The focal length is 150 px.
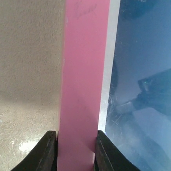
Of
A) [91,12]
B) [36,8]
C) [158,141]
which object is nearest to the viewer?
[91,12]

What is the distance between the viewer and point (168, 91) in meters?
0.148

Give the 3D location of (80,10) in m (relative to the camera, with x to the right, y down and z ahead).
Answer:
(-0.003, -0.038, 0.078)

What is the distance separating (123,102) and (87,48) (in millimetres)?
77

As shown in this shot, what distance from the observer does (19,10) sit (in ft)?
0.356

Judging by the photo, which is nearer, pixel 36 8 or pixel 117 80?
pixel 36 8

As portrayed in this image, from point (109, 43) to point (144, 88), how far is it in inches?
2.07

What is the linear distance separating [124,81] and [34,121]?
85 millimetres

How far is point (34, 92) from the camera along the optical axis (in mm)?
121

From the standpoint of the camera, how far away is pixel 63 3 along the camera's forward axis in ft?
0.374

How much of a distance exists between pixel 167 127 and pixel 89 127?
4.25 inches

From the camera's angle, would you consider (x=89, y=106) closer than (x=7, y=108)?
Yes

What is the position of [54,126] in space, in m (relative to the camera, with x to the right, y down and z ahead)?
(-0.027, 0.036, 0.129)

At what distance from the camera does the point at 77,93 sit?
0.267 feet

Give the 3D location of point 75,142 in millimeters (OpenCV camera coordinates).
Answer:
(-6, 31, 82)

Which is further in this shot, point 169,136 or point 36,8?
point 169,136

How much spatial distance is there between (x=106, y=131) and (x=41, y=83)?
0.071m

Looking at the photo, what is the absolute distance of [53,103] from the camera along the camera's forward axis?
12.6 cm

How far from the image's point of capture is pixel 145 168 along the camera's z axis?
0.514ft

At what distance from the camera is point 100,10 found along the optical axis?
0.261 feet

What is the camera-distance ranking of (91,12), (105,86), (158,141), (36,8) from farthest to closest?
1. (158,141)
2. (105,86)
3. (36,8)
4. (91,12)

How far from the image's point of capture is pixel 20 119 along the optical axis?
0.401 feet

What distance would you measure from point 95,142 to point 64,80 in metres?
0.036
